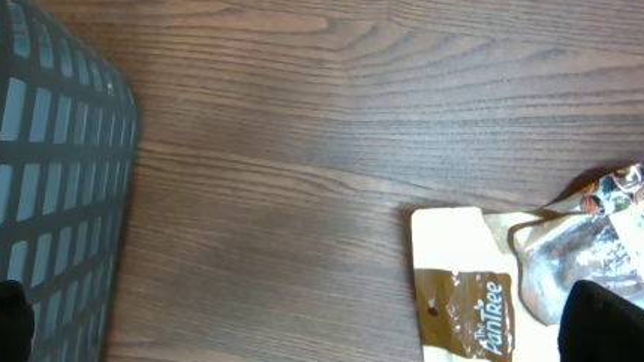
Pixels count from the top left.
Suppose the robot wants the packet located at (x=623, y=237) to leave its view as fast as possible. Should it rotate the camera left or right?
left

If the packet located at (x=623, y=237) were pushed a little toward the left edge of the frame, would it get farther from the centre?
no

